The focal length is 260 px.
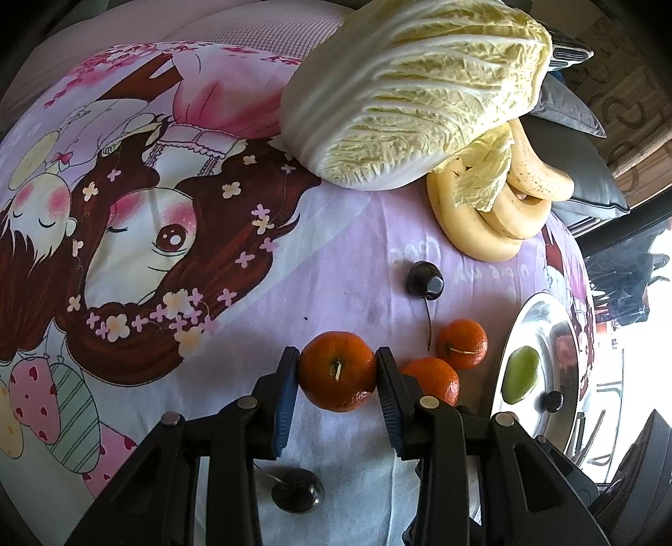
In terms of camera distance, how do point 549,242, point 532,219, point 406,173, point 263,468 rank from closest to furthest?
point 263,468 < point 406,173 < point 532,219 < point 549,242

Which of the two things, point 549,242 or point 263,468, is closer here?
point 263,468

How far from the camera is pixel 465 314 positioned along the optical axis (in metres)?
0.19

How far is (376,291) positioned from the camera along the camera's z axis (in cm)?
16.7

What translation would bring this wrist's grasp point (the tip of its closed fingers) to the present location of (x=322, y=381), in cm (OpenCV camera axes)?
(-0.5, 0.4, -2.7)

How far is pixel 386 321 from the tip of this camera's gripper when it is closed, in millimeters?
50

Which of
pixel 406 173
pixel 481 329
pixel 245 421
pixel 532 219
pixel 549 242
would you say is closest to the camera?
pixel 245 421

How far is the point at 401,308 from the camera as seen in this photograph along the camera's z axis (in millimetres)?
171

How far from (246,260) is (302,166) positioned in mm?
85

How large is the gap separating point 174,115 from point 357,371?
229 mm

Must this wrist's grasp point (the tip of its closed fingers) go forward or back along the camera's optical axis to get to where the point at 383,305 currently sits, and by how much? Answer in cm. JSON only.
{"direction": "forward", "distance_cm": 3.6}

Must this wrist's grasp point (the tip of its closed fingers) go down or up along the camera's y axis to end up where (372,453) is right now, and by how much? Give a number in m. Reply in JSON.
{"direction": "down", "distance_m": 0.069}

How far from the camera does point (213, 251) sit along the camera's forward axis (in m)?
0.14

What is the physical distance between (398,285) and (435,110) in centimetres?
11.5

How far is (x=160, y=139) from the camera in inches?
5.25

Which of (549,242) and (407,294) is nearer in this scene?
(407,294)

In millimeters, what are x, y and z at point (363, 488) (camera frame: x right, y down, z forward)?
(18, 129, 129)

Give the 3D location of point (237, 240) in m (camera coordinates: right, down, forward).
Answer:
(-0.059, -0.029, 0.145)

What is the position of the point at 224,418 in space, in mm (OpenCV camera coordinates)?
(-35, 41, 69)

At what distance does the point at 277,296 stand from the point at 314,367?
5.5 cm

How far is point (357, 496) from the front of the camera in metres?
0.13

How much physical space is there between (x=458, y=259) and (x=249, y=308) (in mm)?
175

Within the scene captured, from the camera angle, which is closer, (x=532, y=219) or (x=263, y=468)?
(x=263, y=468)

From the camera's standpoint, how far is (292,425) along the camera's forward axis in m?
0.13

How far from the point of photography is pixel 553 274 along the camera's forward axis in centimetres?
29.0

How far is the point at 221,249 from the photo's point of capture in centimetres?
14.0

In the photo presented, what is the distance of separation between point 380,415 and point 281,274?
0.11 meters
